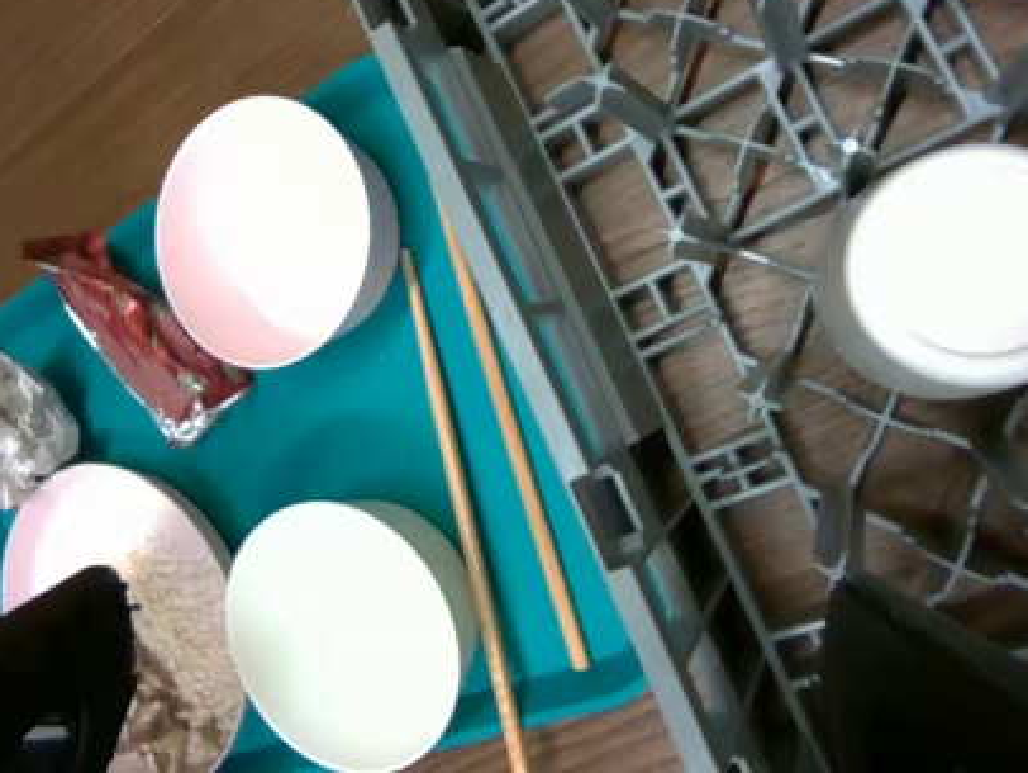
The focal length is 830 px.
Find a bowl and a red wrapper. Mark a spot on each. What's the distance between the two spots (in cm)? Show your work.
Bowl: at (274, 216), depth ≈ 38.7 cm
Red wrapper: at (181, 381), depth ≈ 39.9 cm
Gap across the image ≈ 9.2 cm
Depth gap = 39.9 − 38.7 = 1.2 cm
Straight-line distance = √(gap across the image² + depth gap²) = √(9.2² + 1.2²) = 9.3 cm
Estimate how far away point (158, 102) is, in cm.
44.7
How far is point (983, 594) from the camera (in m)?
0.281
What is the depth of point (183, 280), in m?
0.383
